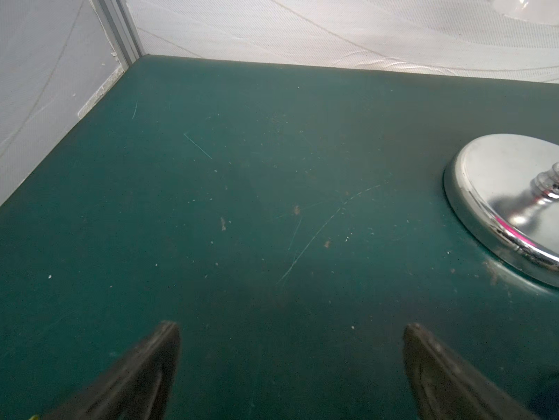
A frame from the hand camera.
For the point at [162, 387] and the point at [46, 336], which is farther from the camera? point at [46, 336]
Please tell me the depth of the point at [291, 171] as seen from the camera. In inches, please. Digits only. 8.7
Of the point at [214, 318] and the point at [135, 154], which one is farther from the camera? point at [135, 154]
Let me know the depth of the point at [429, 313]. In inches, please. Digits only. 5.9
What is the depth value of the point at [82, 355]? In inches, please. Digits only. 5.6
